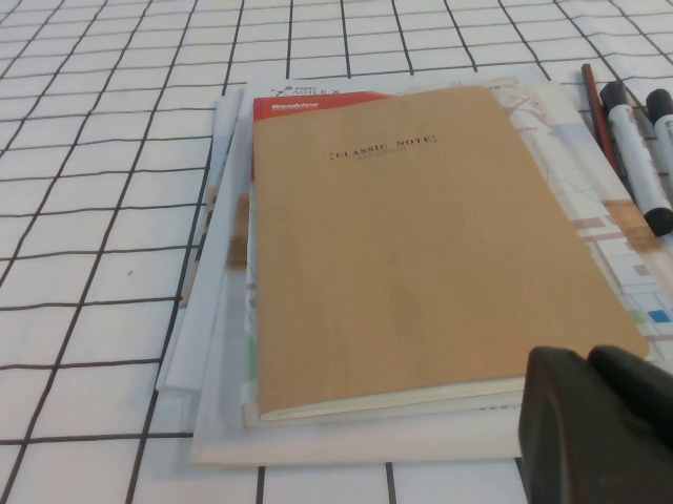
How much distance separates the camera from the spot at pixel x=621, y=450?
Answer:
7.9 centimetres.
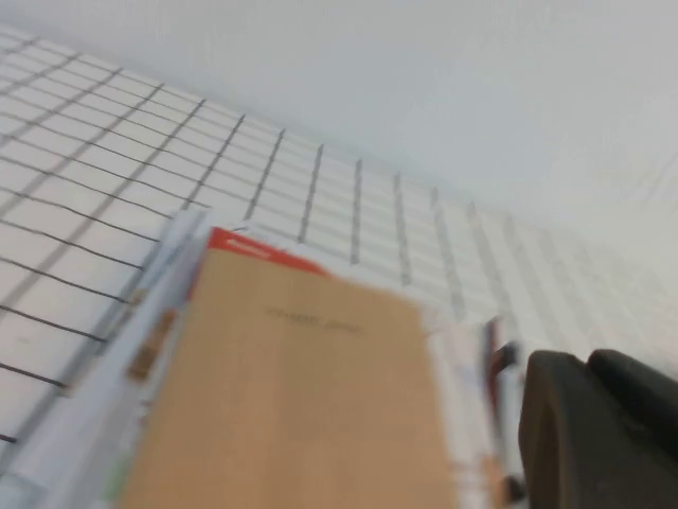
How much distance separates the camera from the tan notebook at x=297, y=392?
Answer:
30.7 centimetres.
